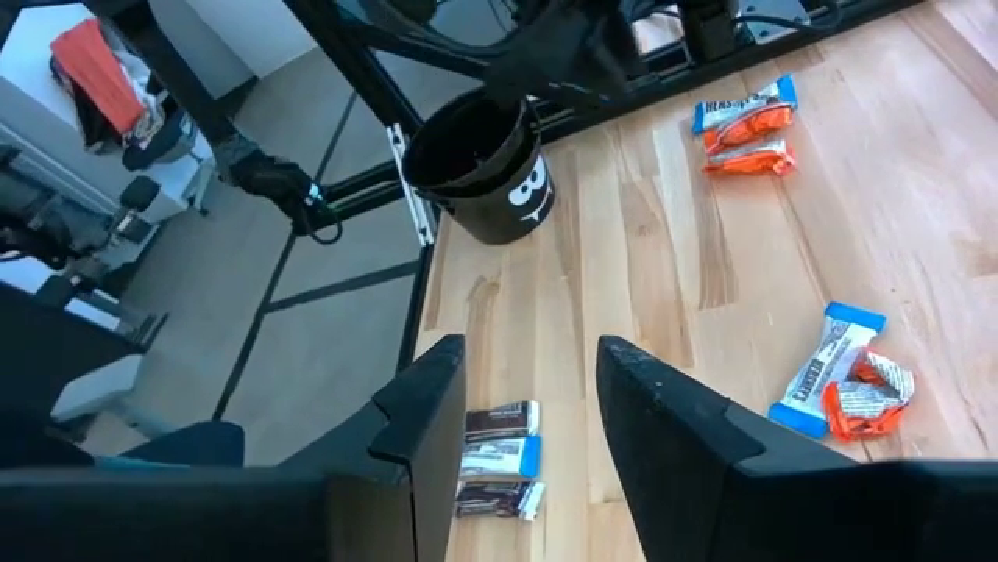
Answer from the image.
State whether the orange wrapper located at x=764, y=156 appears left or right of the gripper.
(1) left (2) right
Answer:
2
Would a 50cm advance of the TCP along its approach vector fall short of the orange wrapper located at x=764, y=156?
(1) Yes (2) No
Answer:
2
